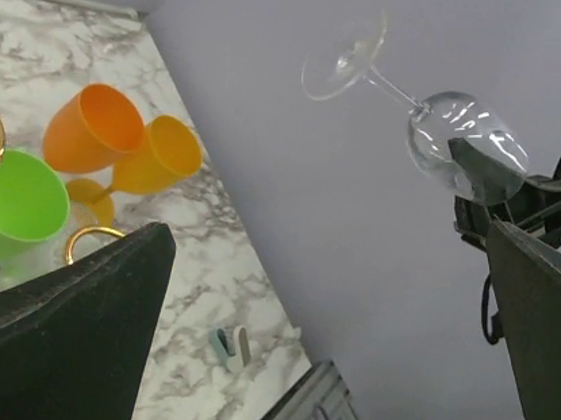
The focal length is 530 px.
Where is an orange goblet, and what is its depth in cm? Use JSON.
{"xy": [154, 172], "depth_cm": 60.8}
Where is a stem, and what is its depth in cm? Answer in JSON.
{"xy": [373, 77], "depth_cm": 88.6}
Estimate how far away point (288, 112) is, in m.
0.953
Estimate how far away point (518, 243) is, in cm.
12.3
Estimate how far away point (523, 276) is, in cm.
11.8
